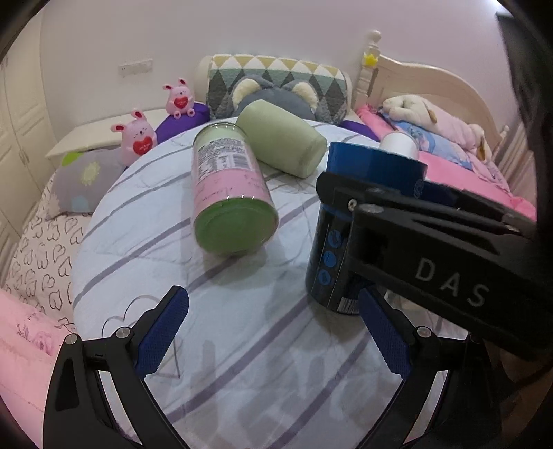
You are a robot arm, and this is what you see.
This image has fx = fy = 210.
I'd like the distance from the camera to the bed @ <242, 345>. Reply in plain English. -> Along the camera's viewing axis, the bed @ <242, 345> is 13.0 centimeters out.
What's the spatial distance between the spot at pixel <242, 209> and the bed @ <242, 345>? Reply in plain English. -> distance from the spot at pixel <242, 209> to the bed @ <242, 345> is roughly 9.4 centimeters
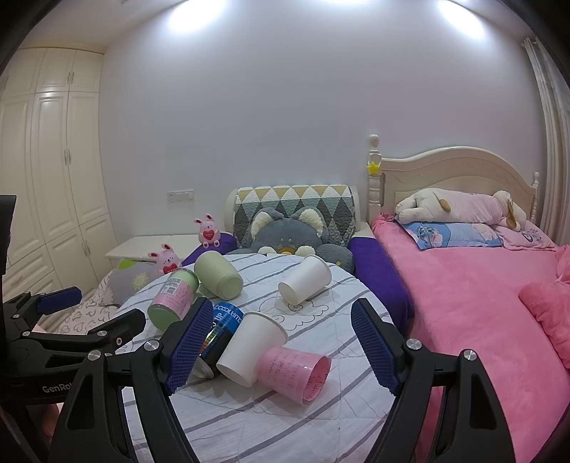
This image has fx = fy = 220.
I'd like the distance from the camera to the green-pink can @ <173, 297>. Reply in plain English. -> Along the camera's viewing axis, the green-pink can @ <173, 297> is 34.1 centimeters out.
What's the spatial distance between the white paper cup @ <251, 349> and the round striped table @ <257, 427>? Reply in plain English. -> distance from the white paper cup @ <251, 349> to the round striped table @ <257, 427> is roughly 10.1 centimeters
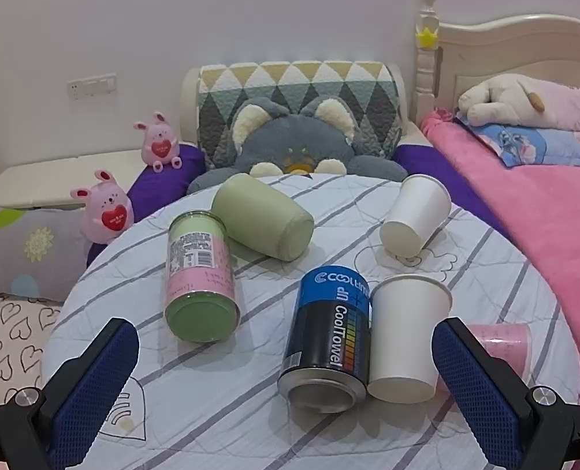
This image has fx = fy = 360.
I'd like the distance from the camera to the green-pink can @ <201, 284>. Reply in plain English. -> Along the camera's viewing axis, the green-pink can @ <201, 284> is 28.5 centimeters out.
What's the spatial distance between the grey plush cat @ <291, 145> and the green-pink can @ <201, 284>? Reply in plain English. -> distance from the grey plush cat @ <291, 145> to the green-pink can @ <201, 284> is roughly 75.8 centimeters
